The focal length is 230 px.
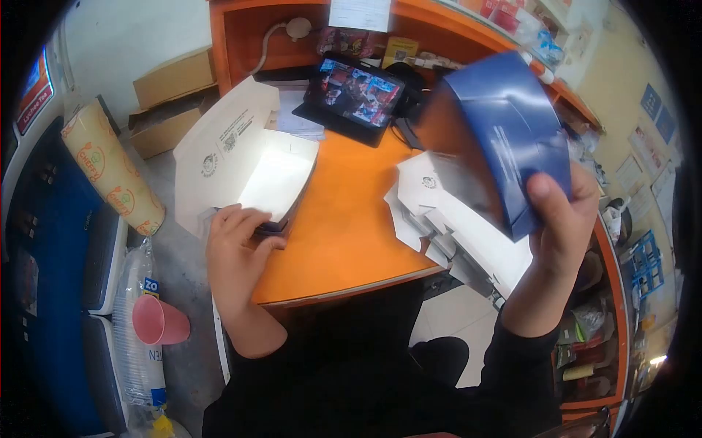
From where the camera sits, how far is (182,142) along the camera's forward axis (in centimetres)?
20.9

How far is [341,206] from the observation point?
460mm

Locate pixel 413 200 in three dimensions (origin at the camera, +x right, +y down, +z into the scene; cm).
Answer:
(12.9, -3.3, 41.8)

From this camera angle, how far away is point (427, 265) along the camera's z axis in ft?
1.36

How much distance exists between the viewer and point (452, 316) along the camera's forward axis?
42.79 inches

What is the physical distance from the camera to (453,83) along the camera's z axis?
92 millimetres

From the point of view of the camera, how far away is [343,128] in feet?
1.97

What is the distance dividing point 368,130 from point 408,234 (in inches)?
13.41

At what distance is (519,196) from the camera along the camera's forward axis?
0.340 feet

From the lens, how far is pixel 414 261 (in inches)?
16.32

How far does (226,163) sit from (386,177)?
35.2 centimetres

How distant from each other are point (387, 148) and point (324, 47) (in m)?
0.40

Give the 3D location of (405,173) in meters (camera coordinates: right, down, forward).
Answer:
(0.121, -0.089, 0.447)

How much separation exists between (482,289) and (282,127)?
1.904 ft

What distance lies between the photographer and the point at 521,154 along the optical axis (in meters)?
0.09

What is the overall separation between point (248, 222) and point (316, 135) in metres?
0.36

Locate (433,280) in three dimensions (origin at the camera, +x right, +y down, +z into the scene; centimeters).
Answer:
(45.2, 32.8, 107.4)
